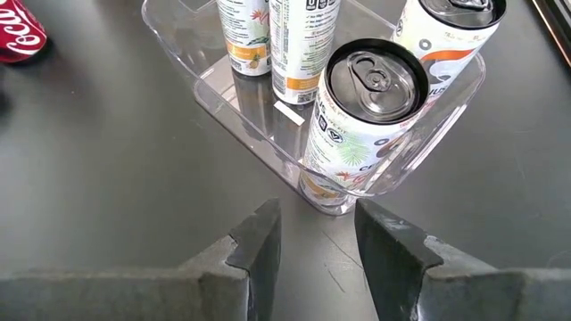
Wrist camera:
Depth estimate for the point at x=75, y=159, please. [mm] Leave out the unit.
302
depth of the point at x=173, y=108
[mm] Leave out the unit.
329
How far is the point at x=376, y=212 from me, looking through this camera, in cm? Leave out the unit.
9.0
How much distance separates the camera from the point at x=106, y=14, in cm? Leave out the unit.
38.3
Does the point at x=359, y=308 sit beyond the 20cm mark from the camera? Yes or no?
Yes.
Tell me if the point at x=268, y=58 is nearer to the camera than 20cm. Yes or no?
No.
